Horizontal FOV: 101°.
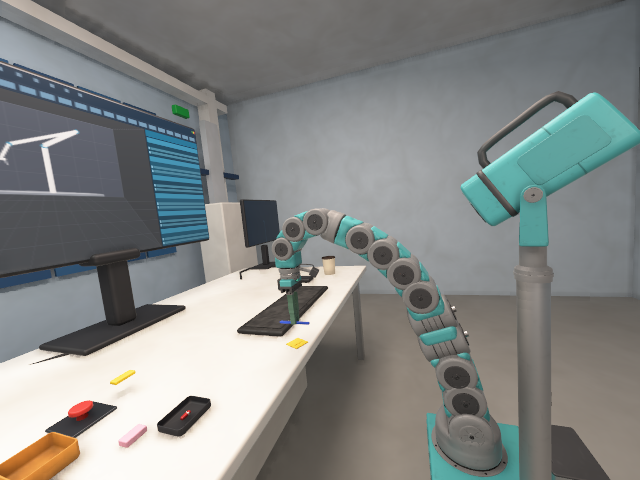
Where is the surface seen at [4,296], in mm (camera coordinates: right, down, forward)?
(-2024, 363, 1698)

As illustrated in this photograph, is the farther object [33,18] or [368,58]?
[368,58]

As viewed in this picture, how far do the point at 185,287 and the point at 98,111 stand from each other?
2300 mm

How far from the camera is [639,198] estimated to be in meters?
2.570

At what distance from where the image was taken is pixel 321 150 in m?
3.549

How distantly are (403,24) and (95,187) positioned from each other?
2886 mm

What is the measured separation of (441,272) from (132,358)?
3191mm

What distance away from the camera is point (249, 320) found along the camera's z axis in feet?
3.563

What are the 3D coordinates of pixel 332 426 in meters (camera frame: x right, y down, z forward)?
(0.068, 1.010, 1.433)

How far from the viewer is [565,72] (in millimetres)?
2662

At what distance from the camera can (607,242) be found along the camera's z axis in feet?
8.948

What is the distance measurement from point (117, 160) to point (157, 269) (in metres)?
1.847

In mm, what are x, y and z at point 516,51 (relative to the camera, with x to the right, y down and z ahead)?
(2052, -1968, 2764)

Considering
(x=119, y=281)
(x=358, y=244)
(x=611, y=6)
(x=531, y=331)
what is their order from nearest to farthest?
(x=531, y=331) < (x=358, y=244) < (x=119, y=281) < (x=611, y=6)

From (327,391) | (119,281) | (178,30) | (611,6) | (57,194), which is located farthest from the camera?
(611,6)

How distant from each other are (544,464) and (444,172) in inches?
120.31

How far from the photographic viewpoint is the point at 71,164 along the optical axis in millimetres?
1020

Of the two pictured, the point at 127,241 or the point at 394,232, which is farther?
the point at 394,232

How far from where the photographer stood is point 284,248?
784 mm

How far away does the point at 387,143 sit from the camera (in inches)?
128.99

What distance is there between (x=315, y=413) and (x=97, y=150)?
5.602 feet

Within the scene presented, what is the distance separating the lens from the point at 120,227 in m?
1.180

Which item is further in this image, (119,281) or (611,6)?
(611,6)
